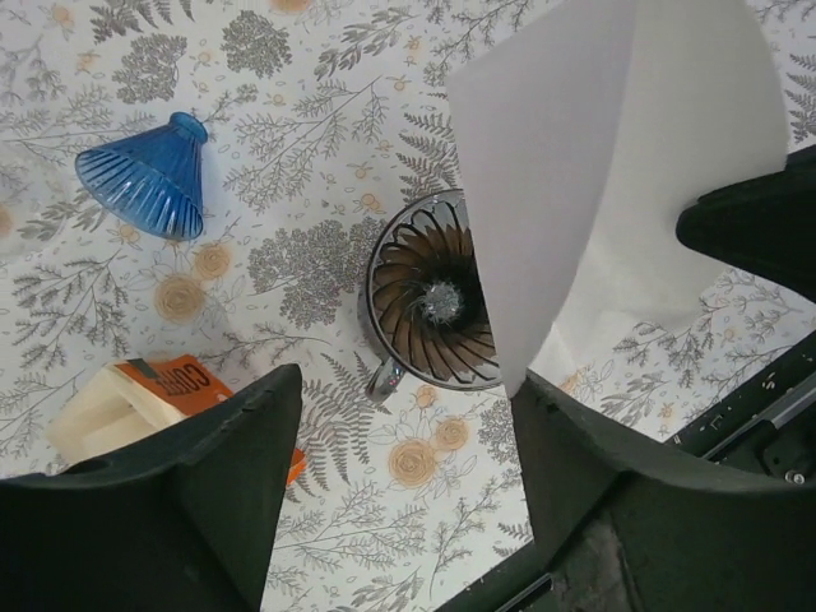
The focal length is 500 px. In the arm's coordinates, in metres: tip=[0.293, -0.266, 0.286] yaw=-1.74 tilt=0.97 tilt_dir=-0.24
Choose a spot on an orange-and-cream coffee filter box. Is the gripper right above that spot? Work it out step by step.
Orange-and-cream coffee filter box: pixel (134, 398)
Where the gripper would land: (369, 364)
Gap right in the image ≈ -0.139 m
Gap up in the image ≈ -0.021 m
Image right, in the arm's axes = (cos(yaw), sin(yaw)) = (cos(-1.74), sin(-1.74)) = (-0.168, -0.986)
Image up, in the arm's axes = (-sin(yaw), cos(yaw)) = (0.986, -0.168)
Move = gap right * image right + gap up * image up = -0.139 * (-0.168, -0.986) + (-0.021) * (0.986, -0.168) = (0.003, 0.141) m
Goal = tip + move = (0.293, -0.266) + (0.003, 0.141) = (0.296, -0.125) m
Distance to move = sqrt(0.003^2 + 0.141^2) = 0.141 m
Lined up (within 0.02 m)? 0.141 >= 0.02, so no
